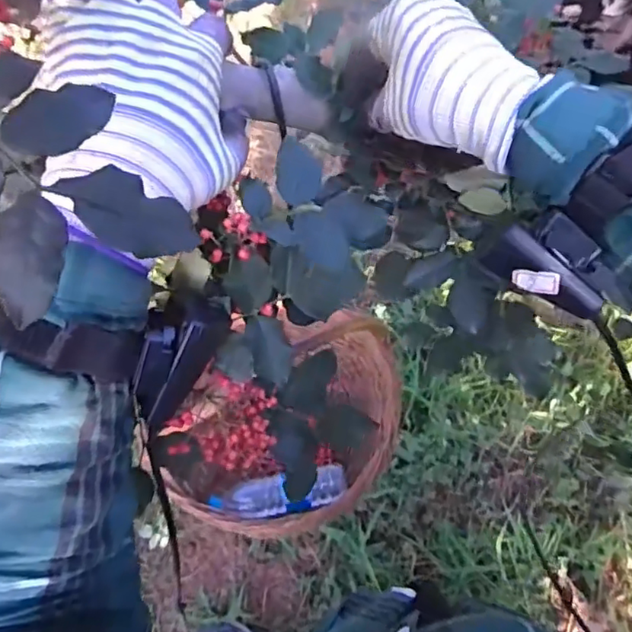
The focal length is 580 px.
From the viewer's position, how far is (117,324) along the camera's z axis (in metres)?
0.27

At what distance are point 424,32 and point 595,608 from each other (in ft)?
4.82

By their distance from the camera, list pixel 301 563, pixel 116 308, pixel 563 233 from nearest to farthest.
pixel 116 308 < pixel 563 233 < pixel 301 563

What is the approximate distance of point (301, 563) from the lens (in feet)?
4.76

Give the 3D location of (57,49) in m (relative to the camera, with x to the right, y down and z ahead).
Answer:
(-0.121, -0.125, 0.270)

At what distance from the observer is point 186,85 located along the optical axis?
28.3cm

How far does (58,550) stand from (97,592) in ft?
0.14

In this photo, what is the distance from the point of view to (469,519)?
1.50 m

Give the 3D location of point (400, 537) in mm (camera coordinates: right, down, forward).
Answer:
(214, 563, 1469)

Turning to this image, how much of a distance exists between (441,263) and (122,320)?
0.20m

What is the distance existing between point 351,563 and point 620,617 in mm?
669

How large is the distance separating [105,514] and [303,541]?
126.5 cm

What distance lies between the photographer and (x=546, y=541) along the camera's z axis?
1453mm

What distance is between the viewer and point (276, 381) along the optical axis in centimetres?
35.5

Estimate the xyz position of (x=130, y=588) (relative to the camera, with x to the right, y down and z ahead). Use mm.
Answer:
(-105, 154, 326)

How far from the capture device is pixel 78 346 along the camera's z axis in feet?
0.82

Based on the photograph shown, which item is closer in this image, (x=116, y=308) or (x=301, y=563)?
(x=116, y=308)

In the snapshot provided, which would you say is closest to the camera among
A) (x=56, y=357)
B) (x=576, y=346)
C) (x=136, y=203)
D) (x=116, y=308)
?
(x=136, y=203)

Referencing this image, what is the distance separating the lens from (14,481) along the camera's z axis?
0.26m

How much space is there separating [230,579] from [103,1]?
4.601ft

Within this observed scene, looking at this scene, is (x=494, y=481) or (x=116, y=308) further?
(x=494, y=481)

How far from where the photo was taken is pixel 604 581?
4.667 feet

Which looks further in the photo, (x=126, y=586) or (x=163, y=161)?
(x=126, y=586)
